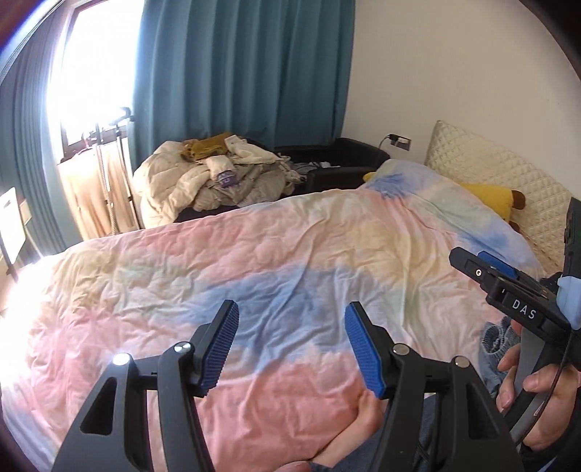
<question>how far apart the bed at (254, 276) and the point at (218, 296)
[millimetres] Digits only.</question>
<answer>100</answer>
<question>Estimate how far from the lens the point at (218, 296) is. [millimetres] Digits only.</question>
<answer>462</answer>
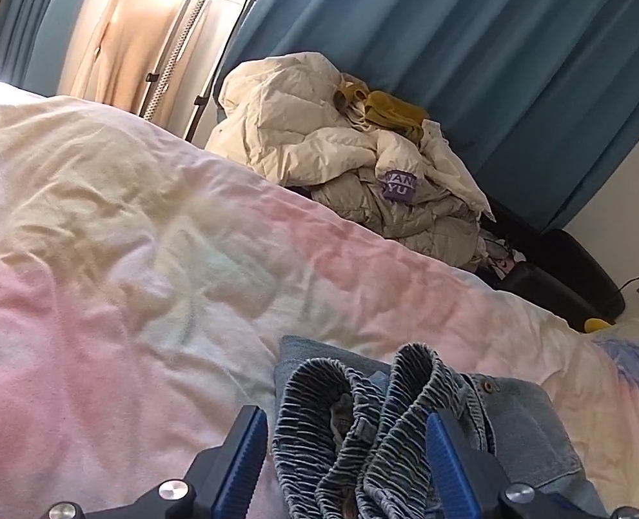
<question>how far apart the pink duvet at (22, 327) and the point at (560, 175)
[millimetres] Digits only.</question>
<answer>1969</answer>
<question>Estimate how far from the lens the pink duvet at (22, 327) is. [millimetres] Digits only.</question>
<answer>197</answer>
